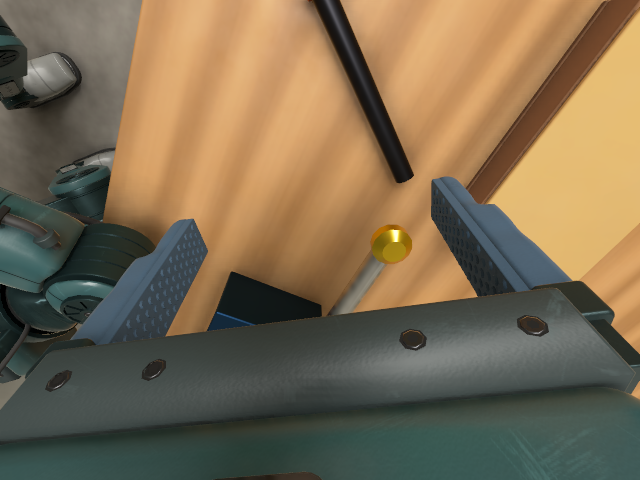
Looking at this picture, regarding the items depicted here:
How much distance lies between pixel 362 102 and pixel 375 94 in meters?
0.010

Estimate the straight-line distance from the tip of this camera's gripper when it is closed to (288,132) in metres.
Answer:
0.125

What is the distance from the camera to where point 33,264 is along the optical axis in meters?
0.198

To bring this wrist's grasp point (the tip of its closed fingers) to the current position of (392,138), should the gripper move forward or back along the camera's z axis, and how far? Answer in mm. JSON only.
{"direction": "forward", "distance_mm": 88}

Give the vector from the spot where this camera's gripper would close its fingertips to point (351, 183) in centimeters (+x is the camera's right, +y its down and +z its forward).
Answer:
(3.1, -3.7, 12.1)

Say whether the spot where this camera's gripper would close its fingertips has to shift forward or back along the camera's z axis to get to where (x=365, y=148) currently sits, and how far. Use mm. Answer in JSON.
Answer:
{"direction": "forward", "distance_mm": 107}

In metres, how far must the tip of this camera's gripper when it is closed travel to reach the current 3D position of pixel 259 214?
0.142

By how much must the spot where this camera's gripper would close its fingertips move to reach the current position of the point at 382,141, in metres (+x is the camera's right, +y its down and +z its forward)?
(0.051, -0.064, 0.091)

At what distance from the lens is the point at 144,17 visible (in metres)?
0.213

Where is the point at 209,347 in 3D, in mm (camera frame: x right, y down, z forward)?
(-23, 22, 65)

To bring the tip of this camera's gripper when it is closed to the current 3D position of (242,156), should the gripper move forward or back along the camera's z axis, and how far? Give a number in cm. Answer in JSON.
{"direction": "forward", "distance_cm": 10.7}

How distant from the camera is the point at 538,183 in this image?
0.235 meters

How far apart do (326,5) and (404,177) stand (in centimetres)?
12.8

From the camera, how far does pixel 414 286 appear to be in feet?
1.078

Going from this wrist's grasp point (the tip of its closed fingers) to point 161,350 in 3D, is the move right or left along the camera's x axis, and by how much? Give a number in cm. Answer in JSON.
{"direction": "left", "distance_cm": 2.9}

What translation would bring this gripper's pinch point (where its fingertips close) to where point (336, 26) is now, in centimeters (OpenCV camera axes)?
(1.4, -12.6, 5.3)

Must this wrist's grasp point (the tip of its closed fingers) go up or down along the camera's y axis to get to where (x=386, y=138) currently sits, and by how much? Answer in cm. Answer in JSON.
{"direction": "up", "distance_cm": 6.5}

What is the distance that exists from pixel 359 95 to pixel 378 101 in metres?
0.014

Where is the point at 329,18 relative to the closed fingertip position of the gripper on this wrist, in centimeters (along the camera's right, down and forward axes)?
(1.0, -13.0, 5.1)

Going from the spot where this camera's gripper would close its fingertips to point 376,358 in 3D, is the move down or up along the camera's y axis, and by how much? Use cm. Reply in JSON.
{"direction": "down", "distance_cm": 3.2}
